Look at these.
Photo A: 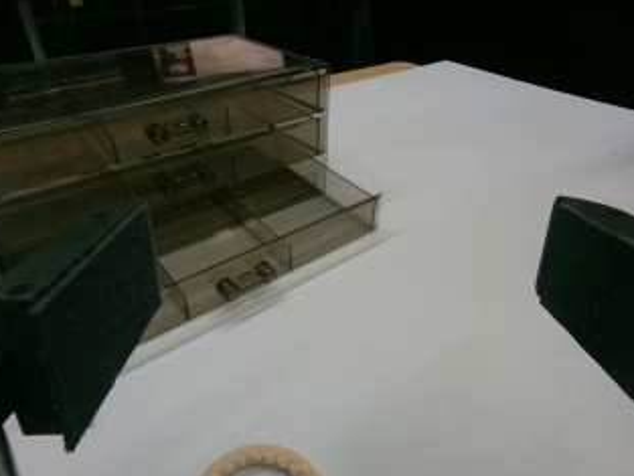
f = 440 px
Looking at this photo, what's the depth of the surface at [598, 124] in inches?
20.0 in
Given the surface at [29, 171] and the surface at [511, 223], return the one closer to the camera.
the surface at [29, 171]
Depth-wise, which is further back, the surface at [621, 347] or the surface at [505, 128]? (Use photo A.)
the surface at [505, 128]
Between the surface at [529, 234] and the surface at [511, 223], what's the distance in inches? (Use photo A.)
0.6 in
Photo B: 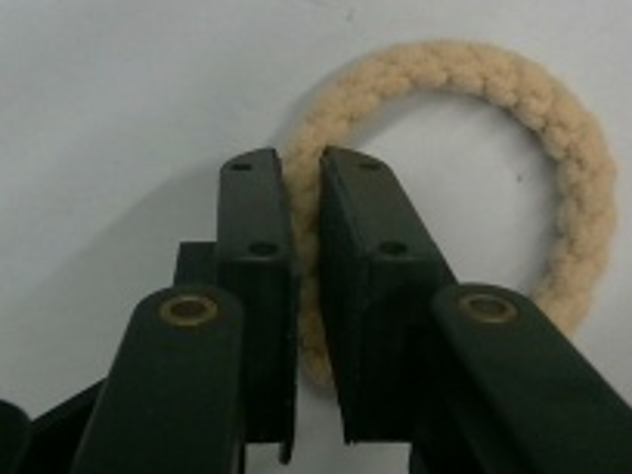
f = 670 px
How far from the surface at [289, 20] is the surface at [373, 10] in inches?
0.6 in
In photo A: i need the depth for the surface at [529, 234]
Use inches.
12.9 in
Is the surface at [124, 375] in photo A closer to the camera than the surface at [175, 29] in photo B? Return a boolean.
false
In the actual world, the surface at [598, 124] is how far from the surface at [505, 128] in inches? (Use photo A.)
4.6 in
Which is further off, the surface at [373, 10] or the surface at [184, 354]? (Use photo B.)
the surface at [373, 10]
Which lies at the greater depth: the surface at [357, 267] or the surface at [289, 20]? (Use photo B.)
the surface at [289, 20]
